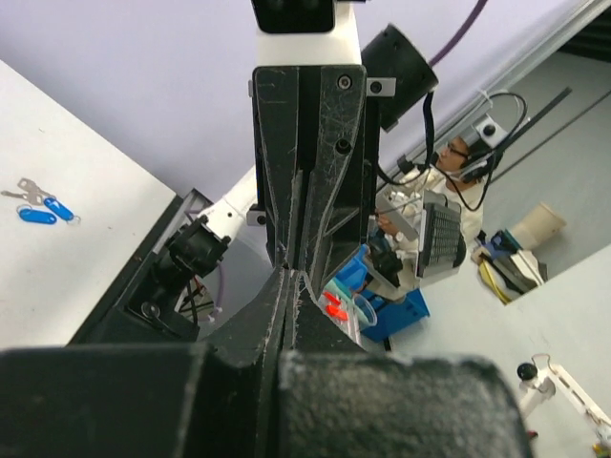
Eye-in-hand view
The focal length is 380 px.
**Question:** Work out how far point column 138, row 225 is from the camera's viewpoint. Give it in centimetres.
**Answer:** 68.6 centimetres, roughly.

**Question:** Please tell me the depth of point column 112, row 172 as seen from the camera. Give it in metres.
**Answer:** The depth is 0.721 metres.

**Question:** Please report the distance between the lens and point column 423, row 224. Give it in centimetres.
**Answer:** Roughly 71.5 centimetres from the viewpoint.

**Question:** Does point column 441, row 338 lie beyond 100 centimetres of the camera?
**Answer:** yep

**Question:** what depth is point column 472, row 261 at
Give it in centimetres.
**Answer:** About 284.3 centimetres.

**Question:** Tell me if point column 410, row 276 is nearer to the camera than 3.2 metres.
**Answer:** yep

